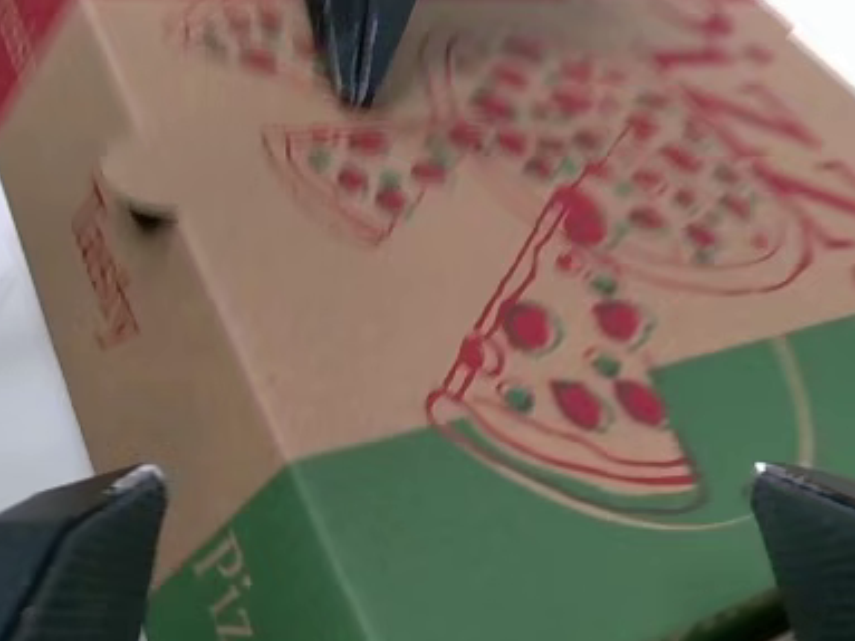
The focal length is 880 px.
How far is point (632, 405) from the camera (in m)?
0.150
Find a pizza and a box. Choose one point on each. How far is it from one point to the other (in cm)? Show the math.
Pizza: at (550, 396), depth ≈ 14.6 cm
Box: at (460, 351), depth ≈ 14.7 cm
Gap in the image plane ≈ 1.7 cm
Depth gap = 14.7 - 14.6 = 0.1 cm
Straight-line distance = √(gap in the image plane² + depth gap²) = √(1.7² + 0.1²) = 1.7 cm
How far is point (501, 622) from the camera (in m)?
0.119
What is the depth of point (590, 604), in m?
0.124
